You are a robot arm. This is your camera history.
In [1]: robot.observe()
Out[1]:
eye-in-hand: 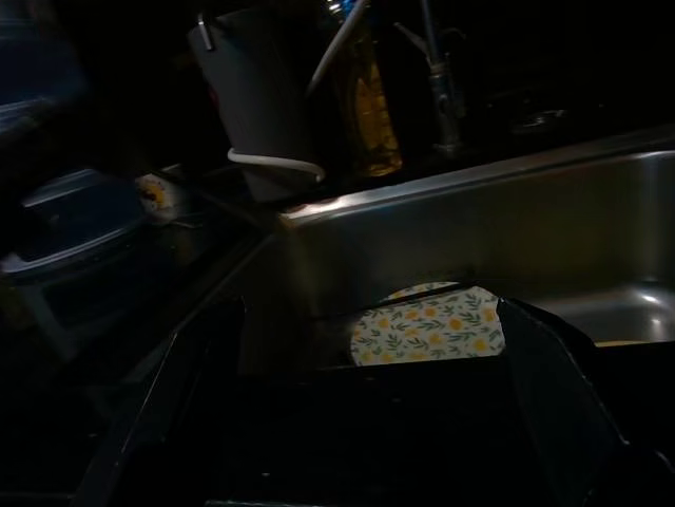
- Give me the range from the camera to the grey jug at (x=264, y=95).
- 55.4 centimeters
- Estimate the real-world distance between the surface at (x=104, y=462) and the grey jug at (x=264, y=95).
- 54.5 centimeters
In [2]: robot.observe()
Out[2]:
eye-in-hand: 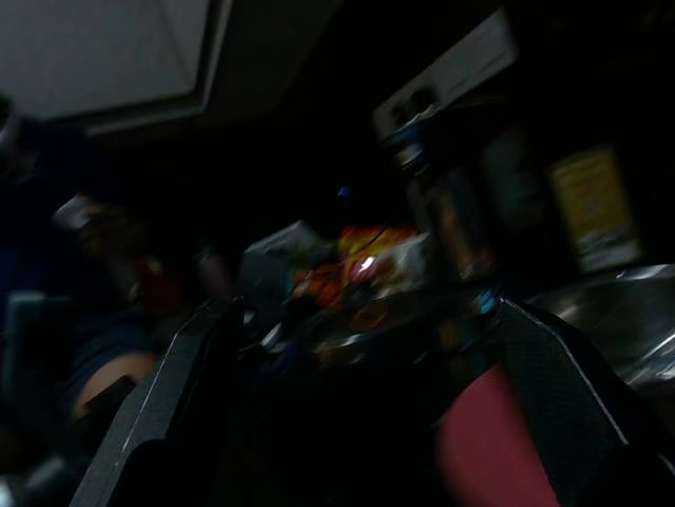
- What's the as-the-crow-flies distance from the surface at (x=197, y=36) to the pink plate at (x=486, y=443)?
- 96.3 centimeters
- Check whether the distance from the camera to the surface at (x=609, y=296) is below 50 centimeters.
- yep
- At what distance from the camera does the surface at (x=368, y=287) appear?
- 70.5 centimeters
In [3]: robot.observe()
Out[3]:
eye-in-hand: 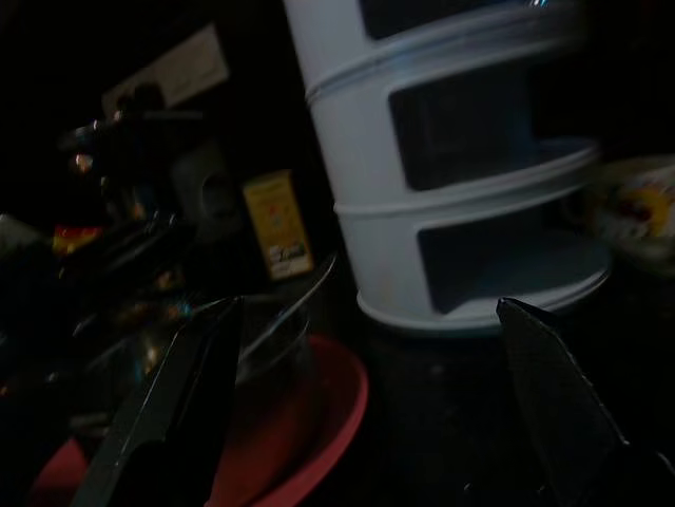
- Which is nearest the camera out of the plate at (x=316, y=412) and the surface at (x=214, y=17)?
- the plate at (x=316, y=412)
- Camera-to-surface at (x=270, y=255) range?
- 61.5 centimeters
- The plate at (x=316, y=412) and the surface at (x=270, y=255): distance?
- 37.3 centimeters
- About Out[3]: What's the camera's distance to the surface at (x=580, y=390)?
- 7.3 centimeters
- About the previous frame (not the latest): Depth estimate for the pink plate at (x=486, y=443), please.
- 26.1 centimeters
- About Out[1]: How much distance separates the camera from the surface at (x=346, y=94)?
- 57.6 centimeters
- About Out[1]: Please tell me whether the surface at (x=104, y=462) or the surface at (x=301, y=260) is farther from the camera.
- the surface at (x=301, y=260)
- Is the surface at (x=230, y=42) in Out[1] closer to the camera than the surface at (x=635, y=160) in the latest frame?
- nope
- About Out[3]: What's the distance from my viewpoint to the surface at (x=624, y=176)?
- 36.4 centimeters
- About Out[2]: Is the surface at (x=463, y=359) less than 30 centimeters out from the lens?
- nope
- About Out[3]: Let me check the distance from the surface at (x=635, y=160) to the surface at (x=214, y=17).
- 60.9 centimeters
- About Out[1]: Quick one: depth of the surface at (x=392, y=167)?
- 56.8 centimeters
